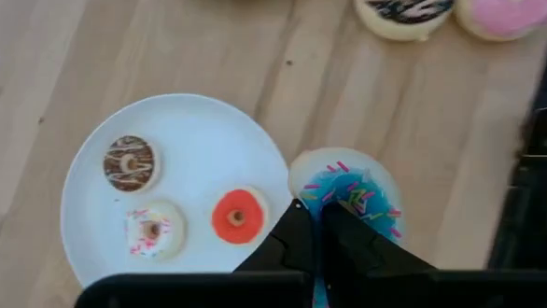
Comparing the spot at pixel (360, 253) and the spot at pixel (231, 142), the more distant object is the spot at pixel (231, 142).
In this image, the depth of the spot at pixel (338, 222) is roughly 8.1 centimetres.
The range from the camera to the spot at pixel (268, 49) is 27.6 centimetres.
